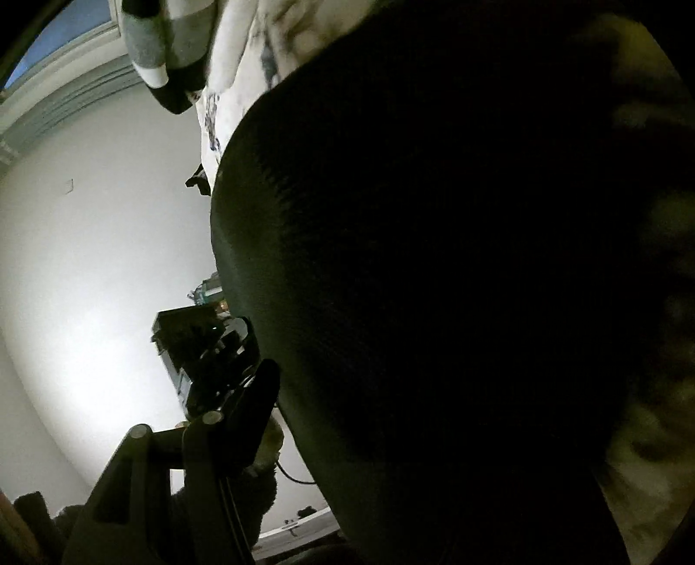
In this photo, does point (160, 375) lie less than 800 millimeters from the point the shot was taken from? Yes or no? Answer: No.
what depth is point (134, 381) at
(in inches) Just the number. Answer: 54.0
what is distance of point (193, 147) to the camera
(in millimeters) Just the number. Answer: 1327
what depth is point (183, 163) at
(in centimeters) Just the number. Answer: 133.7
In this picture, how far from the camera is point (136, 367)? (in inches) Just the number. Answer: 54.4
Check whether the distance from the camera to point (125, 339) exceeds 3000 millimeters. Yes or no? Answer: No.
